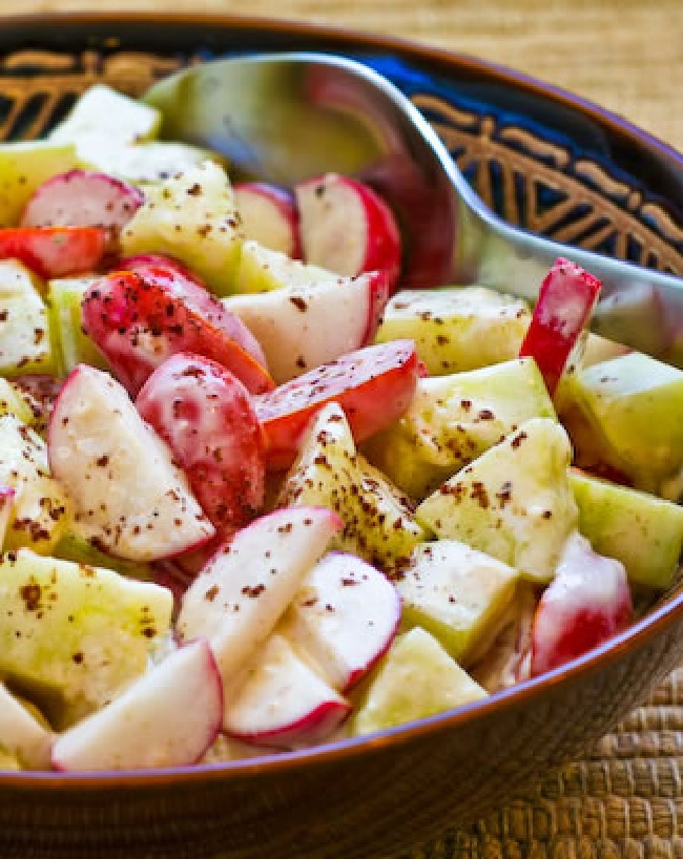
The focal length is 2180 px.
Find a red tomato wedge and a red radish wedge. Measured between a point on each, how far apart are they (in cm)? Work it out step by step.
Red tomato wedge: pixel (161, 330), depth ≈ 31.8 cm
Red radish wedge: pixel (254, 583), depth ≈ 28.4 cm
Offset across the image ≈ 3.8 cm
Depth offset = 31.8 − 28.4 = 3.4 cm
Straight-line distance = √(offset across the image² + depth offset²) = √(3.8² + 3.4²) = 5.1 cm
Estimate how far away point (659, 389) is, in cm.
31.9
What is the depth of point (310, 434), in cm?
30.9
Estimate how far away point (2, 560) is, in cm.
28.5
